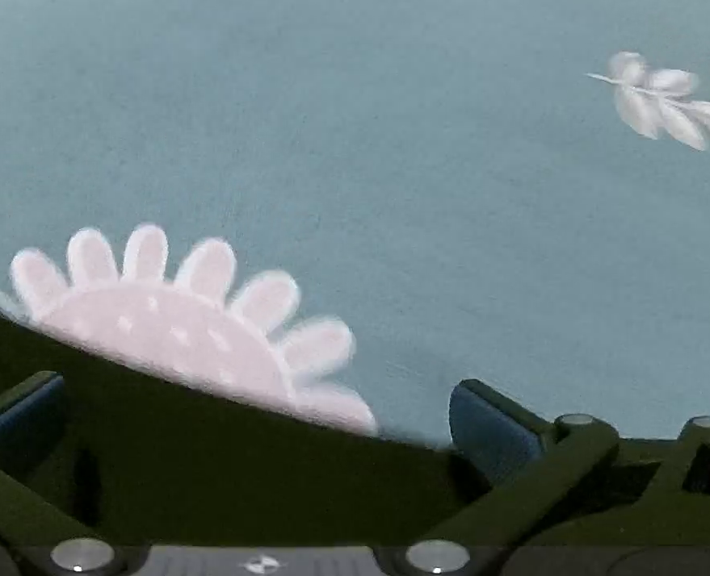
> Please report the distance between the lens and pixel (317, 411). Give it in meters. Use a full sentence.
The range from the camera to pixel (317, 411) is 0.181 m.
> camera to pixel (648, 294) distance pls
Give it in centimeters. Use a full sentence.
The camera is separated from pixel (648, 294) by 21.3 cm.
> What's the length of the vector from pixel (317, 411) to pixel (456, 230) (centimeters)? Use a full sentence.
A straight line from pixel (317, 411) to pixel (456, 230) would be 9.0 cm long.
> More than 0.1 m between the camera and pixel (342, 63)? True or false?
True.
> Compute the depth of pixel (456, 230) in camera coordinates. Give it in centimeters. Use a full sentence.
Measured from the camera, pixel (456, 230) is 22.6 cm away.
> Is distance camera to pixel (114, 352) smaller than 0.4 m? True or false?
True.
